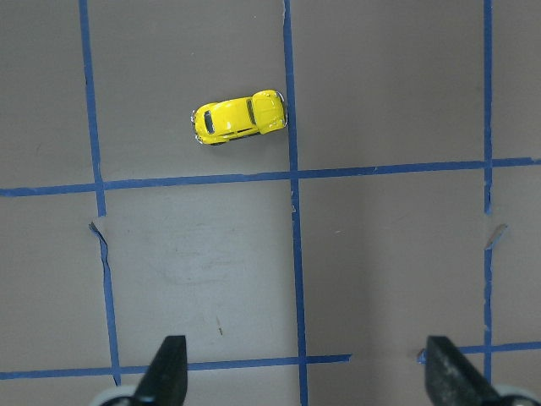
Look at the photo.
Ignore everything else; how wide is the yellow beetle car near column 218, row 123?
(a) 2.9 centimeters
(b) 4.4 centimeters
b
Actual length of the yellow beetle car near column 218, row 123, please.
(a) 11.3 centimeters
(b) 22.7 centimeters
a
